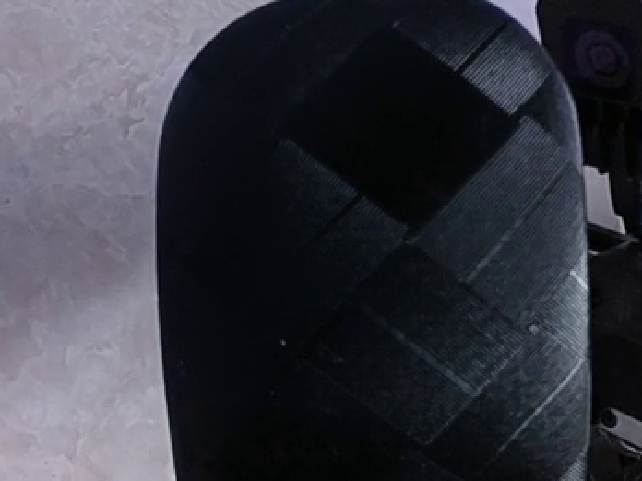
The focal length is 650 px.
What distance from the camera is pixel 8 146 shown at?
37.5cm

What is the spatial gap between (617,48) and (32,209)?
1.115 feet

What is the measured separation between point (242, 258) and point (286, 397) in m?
0.018

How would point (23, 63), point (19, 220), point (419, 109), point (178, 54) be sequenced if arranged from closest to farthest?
point (419, 109)
point (19, 220)
point (23, 63)
point (178, 54)

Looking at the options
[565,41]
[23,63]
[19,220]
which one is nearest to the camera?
[565,41]

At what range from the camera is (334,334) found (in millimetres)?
79

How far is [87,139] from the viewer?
42.2cm

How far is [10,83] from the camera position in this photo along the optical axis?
39.9cm

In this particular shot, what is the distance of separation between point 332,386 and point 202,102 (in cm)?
3.9

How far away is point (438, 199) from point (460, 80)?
0.016 m

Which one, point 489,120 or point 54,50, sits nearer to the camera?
point 489,120

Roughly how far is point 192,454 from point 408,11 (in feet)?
0.208

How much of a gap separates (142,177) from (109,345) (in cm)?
13.1

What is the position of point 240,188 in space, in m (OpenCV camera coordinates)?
(-0.010, -0.006, 0.079)

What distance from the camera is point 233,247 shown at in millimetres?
79

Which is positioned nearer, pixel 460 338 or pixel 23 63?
pixel 460 338

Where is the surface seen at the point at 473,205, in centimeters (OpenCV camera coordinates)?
(1.9, -0.4, 7.9)

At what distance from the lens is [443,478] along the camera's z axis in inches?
3.13

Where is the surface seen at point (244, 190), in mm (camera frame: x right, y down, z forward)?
(-9, -6, 79)

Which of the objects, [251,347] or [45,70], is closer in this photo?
[251,347]

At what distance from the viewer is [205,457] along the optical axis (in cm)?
8.0

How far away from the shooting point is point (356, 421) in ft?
0.259

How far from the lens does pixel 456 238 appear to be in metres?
0.079
